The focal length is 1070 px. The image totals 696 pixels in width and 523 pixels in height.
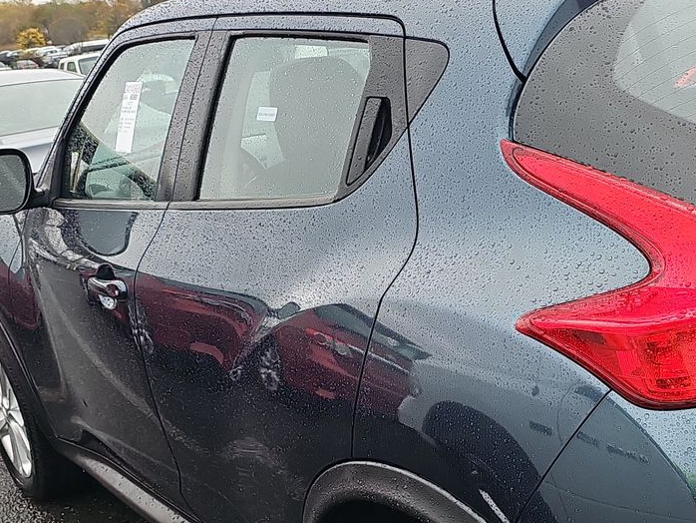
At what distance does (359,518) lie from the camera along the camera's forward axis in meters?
2.09

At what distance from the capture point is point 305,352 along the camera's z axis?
2.07 meters

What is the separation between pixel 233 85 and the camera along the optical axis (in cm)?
256

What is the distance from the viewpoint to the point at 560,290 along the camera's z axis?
1597mm

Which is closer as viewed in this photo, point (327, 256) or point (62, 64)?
point (327, 256)

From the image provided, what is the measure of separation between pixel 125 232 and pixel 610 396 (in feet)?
5.51

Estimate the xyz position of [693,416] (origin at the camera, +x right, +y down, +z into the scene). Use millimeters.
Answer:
(477, 214, 1435)

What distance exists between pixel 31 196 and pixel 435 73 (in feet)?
5.92

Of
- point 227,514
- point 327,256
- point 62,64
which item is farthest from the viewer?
point 62,64

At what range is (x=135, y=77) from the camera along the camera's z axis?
10.0 feet

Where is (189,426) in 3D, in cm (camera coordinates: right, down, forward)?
(-37, 39, 260)

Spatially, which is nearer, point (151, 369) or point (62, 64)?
point (151, 369)

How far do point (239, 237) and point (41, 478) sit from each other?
211 cm

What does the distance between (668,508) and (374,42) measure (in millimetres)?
1116

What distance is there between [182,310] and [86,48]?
119ft

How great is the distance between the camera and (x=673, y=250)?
1541 millimetres

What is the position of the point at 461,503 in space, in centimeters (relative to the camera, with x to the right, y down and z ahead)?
(18, 39, 171)

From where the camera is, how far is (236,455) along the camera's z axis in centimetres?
241

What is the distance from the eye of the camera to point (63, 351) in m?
3.36

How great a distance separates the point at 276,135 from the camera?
239 cm

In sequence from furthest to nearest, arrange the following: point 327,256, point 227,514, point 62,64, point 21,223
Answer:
point 62,64 > point 21,223 > point 227,514 > point 327,256

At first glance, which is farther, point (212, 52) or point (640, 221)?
point (212, 52)

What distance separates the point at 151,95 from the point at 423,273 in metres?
1.35
